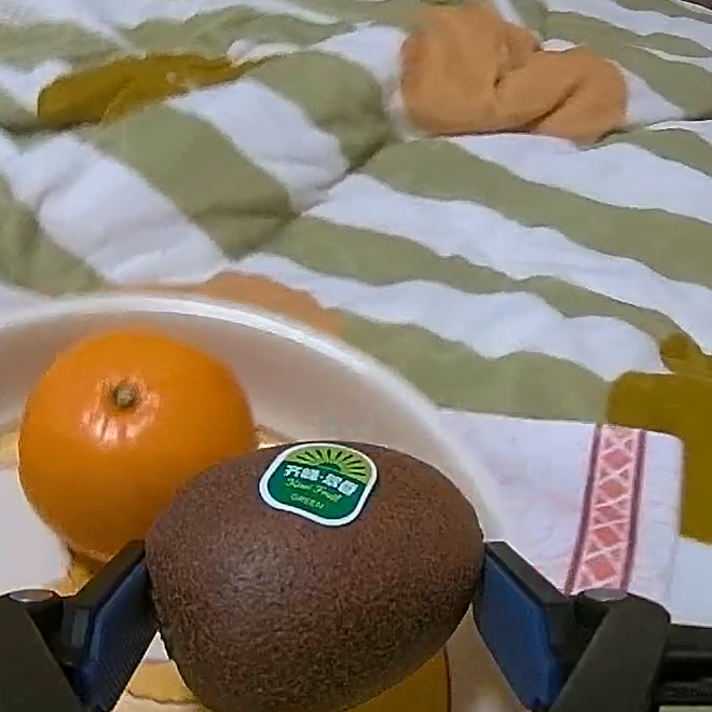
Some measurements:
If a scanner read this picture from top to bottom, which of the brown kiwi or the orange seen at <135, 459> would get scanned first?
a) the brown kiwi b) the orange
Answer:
b) the orange
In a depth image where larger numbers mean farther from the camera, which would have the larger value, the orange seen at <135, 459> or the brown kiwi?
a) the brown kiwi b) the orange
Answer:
b) the orange
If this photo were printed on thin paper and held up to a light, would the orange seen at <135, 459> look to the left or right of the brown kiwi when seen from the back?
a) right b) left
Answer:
a) right
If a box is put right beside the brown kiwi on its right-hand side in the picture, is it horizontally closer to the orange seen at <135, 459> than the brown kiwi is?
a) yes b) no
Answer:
b) no
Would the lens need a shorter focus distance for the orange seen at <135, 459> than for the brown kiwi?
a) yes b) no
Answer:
b) no
